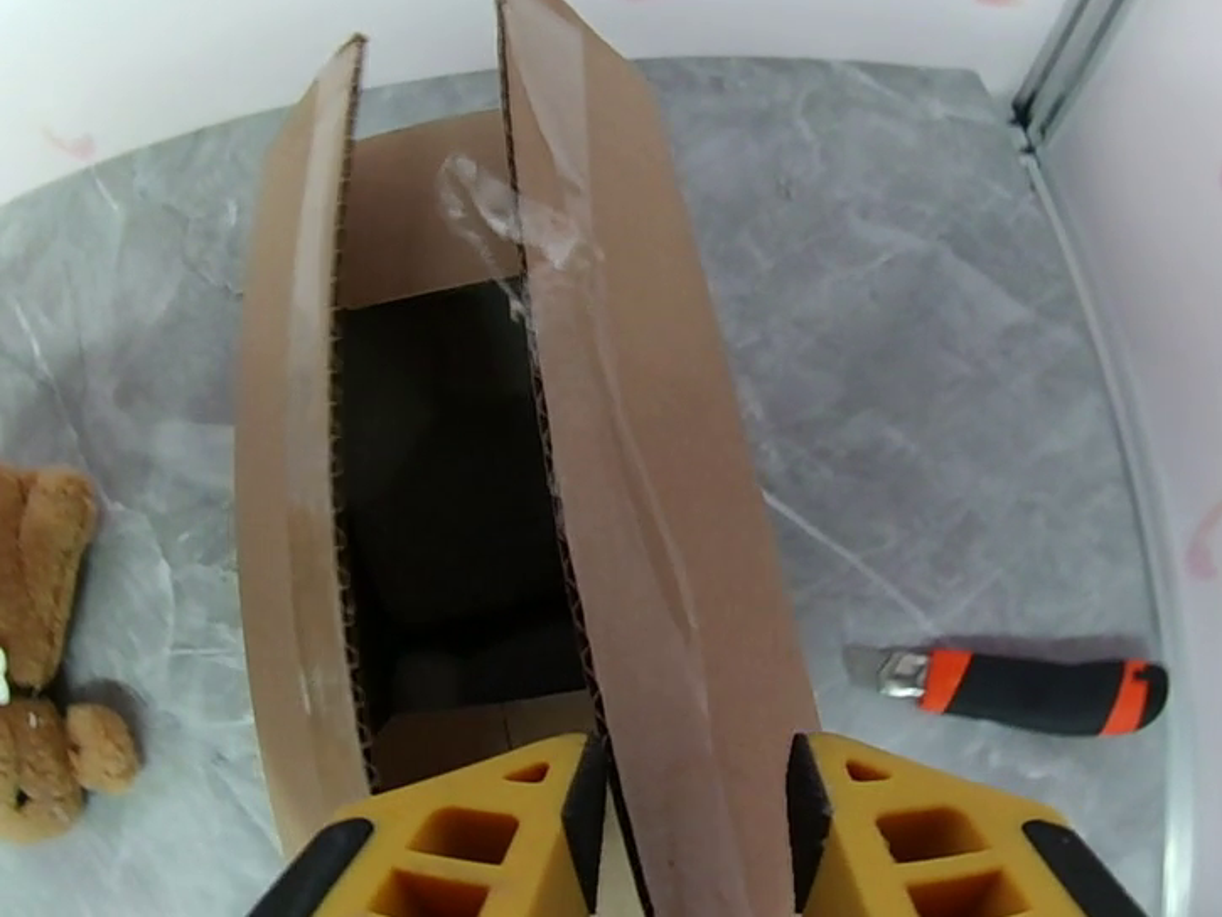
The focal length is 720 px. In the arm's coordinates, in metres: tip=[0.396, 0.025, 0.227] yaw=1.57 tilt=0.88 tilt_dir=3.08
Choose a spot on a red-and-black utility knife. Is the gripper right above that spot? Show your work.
Red-and-black utility knife: at (1098, 698)
Spot straight below the gripper: (697, 745)
Offset right in the image ~ 0.206 m
Offset up in the image ~ -0.014 m (measured in the arm's xy plane; from this camera angle, the point appears above the landing spot)
Image right, in the arm's axes = (cos(yaw), sin(yaw)) = (cos(1.57), sin(1.57)) = (0.001, 1.000)
Image up, in the arm's axes = (-sin(yaw), cos(yaw)) = (-1.000, 0.001)
Move = offset right * image right + offset up * image up = 0.206 * (0.001, 1.000) + (-0.014) * (-1.000, 0.001) = (0.014, 0.206) m
Target = tip + move = (0.396, 0.025) + (0.014, 0.206) = (0.410, 0.231) m
Length of the move = sqrt(0.014**2 + 0.206**2) = 0.206 m
Lined up (within 0.02 m)? 0.206 >= 0.02, so no
